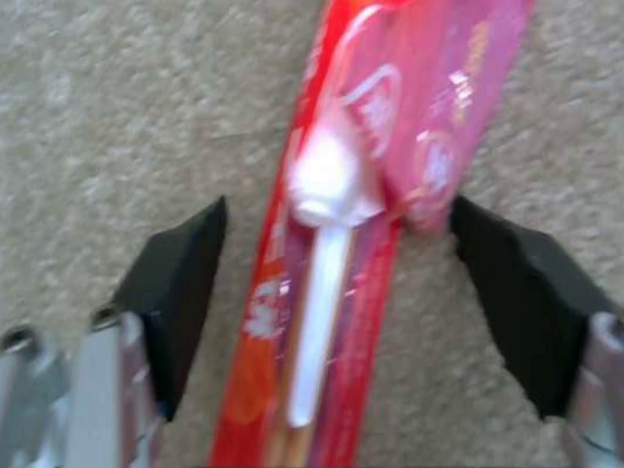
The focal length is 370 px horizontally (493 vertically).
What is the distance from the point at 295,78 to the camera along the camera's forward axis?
0.433 feet

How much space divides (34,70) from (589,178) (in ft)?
0.664

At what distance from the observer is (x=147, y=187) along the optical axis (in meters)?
0.132

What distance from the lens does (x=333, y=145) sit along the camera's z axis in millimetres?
117

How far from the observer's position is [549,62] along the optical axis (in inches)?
4.76

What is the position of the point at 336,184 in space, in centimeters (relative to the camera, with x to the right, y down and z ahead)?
(0.8, -1.2, 11.6)

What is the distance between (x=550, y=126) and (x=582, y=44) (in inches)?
0.94

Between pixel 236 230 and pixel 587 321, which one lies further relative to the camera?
pixel 236 230

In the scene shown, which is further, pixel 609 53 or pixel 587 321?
pixel 609 53

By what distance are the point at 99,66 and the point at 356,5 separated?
0.328ft

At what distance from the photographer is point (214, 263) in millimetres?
120

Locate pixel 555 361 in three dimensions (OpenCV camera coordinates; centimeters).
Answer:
(5.9, 2.3, 9.0)

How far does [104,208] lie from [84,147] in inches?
0.84

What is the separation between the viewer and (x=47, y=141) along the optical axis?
0.461 ft

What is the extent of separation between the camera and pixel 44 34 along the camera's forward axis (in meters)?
0.149

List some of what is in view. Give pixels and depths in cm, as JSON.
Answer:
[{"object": "packet", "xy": [340, 256], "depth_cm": 12.0}]

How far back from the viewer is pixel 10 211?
0.452 ft
